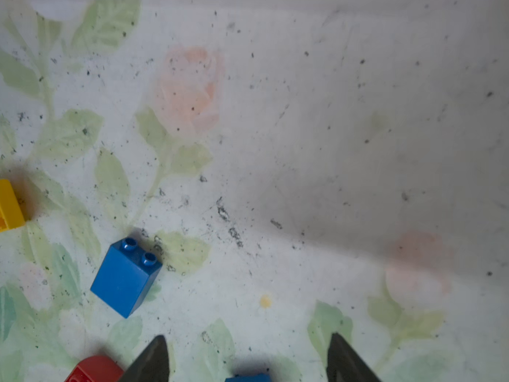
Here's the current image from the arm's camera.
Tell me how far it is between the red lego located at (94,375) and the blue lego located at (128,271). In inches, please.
3.5 in.
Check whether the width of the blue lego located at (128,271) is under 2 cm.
No.
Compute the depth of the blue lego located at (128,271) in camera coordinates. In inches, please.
6.2 in.
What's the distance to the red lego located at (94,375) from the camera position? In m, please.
0.181 m.
